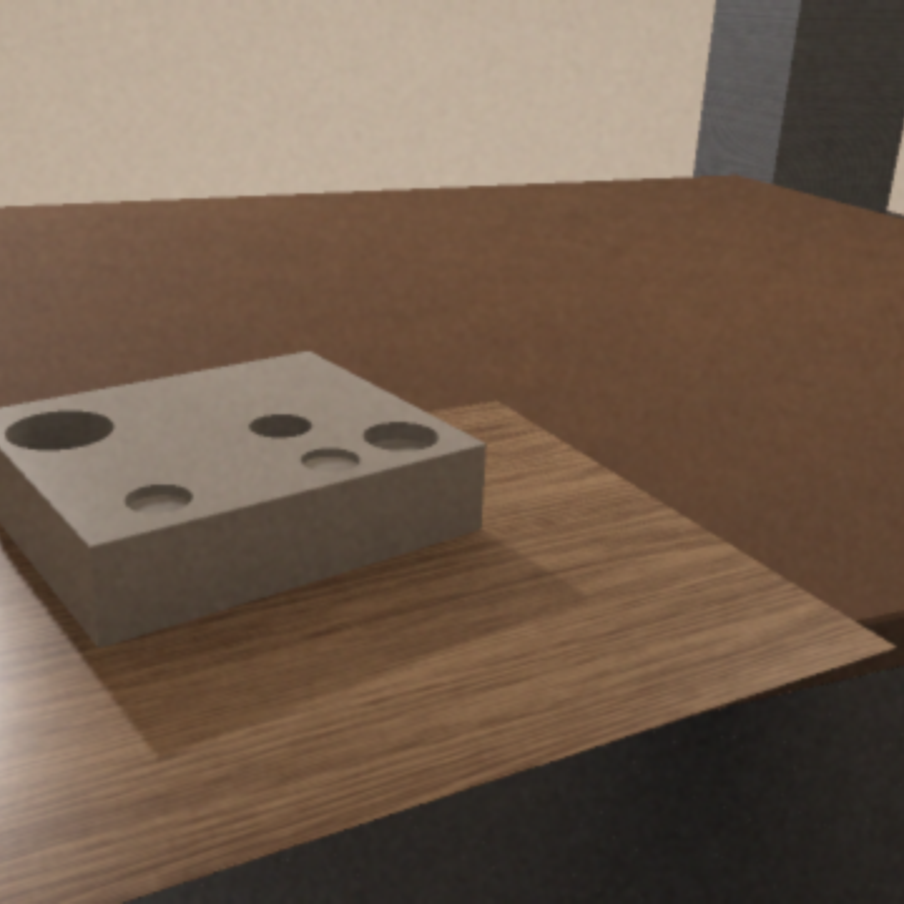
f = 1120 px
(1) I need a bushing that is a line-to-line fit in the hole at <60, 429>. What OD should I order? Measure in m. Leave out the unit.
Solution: 0.049
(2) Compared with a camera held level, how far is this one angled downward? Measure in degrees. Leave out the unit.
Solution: 23
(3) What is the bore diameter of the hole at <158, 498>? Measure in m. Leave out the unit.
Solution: 0.027
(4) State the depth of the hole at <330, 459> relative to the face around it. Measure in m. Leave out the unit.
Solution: 0.004
